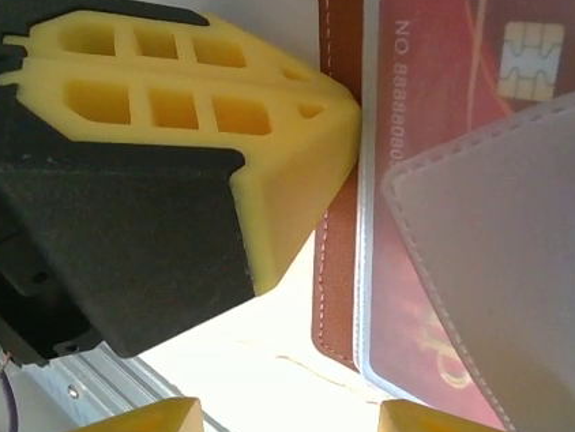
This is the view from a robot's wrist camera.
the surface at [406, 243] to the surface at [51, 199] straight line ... 6.5cm.
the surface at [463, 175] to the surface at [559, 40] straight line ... 2.5cm.
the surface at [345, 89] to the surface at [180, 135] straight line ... 4.1cm.
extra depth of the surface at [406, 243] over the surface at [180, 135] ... 2.0cm.
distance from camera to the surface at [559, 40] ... 7.6cm.
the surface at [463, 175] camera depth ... 9.2cm.
